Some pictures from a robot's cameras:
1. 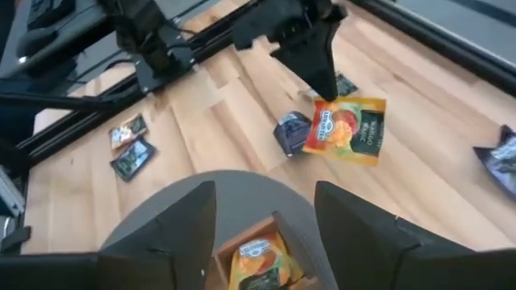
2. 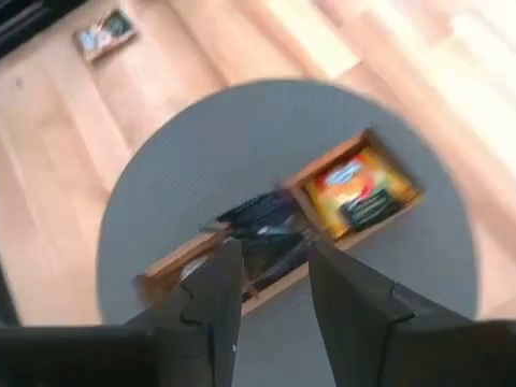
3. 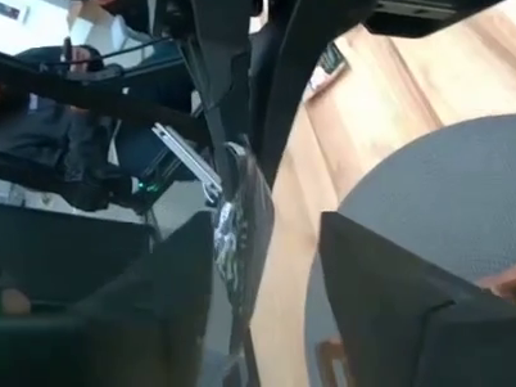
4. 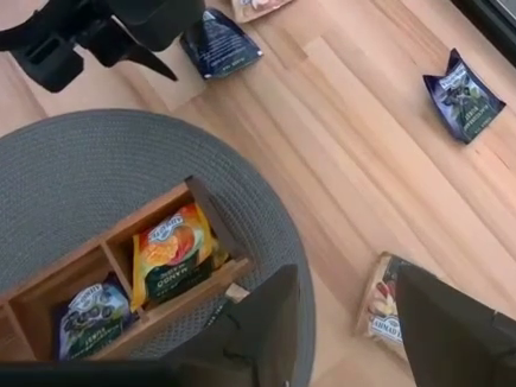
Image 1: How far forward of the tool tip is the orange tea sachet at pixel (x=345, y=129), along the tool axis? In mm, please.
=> 191
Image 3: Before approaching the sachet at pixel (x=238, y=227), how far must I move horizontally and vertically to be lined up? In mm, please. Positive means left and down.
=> (9, -1)
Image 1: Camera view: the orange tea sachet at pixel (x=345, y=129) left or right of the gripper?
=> right
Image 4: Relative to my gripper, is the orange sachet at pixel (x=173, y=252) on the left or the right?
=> left
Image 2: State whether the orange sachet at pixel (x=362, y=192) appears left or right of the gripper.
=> right
